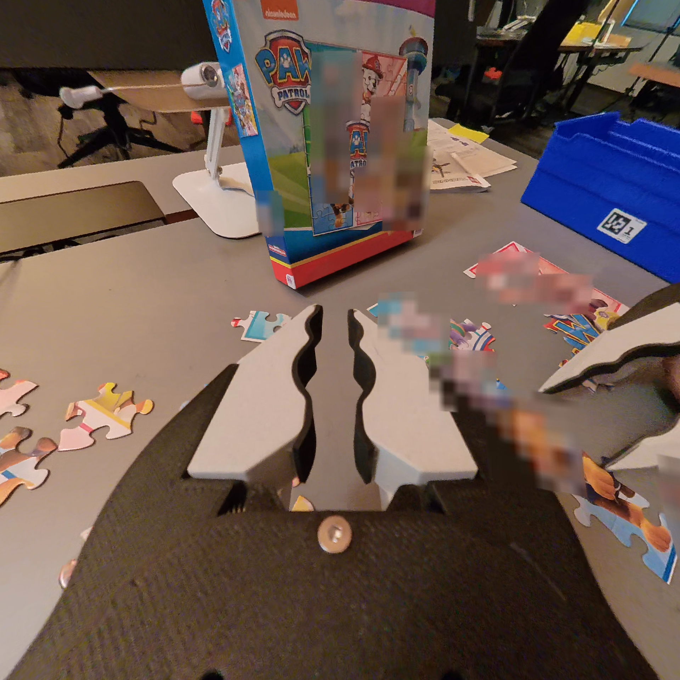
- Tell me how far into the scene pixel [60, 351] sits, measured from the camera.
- about 215 mm
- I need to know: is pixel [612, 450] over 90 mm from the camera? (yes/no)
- yes
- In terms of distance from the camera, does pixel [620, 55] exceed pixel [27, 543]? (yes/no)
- yes
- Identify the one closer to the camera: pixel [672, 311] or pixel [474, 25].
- pixel [672, 311]
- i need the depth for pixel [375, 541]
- about 49 mm
